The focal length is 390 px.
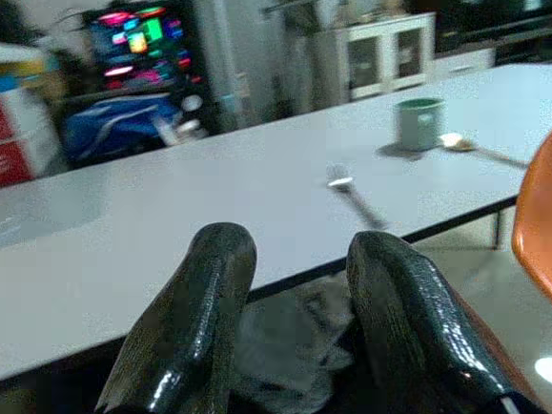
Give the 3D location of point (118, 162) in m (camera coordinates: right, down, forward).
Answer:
(-0.347, -0.097, 0.845)

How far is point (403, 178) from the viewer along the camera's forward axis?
528 millimetres

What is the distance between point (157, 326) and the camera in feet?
0.205

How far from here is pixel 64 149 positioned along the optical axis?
37.27 inches

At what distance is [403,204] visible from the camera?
0.463 meters

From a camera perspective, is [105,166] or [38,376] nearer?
[38,376]

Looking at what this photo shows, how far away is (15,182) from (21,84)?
246mm

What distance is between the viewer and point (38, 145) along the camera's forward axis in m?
0.935

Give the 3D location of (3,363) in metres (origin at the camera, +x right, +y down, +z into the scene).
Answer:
(-0.237, 0.137, 0.331)

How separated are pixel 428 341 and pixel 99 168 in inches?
34.58

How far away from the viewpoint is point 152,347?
0.195ft

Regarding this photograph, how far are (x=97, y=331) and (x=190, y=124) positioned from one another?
2.571ft

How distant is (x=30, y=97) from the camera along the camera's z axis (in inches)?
37.72

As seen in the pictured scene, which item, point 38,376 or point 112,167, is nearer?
point 38,376

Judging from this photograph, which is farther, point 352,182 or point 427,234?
point 352,182

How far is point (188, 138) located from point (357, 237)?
0.948 meters

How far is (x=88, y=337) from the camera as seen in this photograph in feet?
1.122
